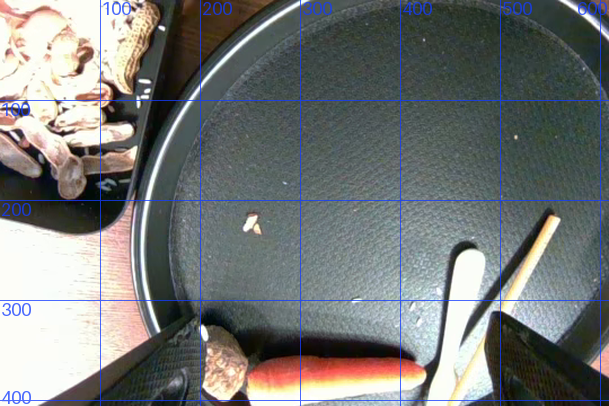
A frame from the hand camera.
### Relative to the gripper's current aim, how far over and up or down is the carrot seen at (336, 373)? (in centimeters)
left by 0.8, down by 14.3

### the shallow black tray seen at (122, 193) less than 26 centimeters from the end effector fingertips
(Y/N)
Y

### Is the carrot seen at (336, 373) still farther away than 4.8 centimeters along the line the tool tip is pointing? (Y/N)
Y

